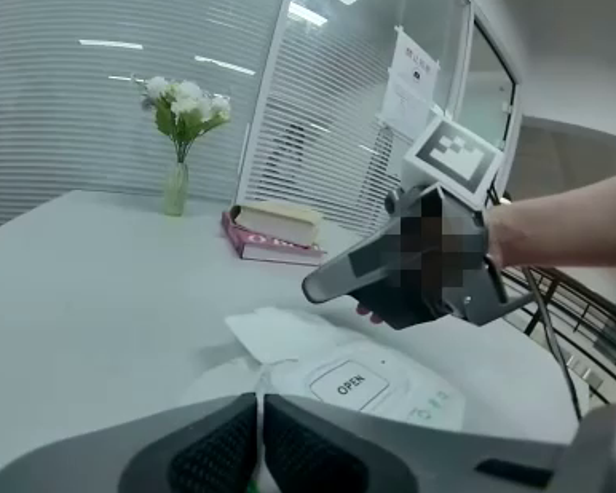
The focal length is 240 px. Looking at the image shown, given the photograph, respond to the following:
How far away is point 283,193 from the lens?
930 mm

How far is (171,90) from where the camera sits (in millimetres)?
388

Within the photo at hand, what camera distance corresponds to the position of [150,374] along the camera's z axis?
0.414 feet

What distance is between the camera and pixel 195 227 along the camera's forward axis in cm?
47.6

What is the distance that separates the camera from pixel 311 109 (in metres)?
0.88

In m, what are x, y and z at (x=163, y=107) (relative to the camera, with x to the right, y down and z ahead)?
(-0.281, -0.297, 0.411)

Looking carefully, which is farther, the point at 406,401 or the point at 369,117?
the point at 369,117

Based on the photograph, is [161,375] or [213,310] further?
[213,310]

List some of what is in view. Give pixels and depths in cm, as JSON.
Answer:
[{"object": "dark snout", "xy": [323, 284], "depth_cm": 19.5}]

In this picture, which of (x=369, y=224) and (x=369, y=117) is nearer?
(x=369, y=117)

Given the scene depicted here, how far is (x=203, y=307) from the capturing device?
0.22 meters

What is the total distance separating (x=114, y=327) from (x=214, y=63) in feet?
2.78

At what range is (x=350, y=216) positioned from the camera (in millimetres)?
1146

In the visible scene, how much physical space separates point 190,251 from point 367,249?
0.914 feet

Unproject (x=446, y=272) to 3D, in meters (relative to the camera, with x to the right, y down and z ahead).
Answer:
(0.101, 0.017, 0.170)

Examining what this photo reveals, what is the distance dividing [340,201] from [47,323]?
1.06 metres

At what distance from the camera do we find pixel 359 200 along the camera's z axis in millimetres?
1145

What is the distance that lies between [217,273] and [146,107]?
434 mm
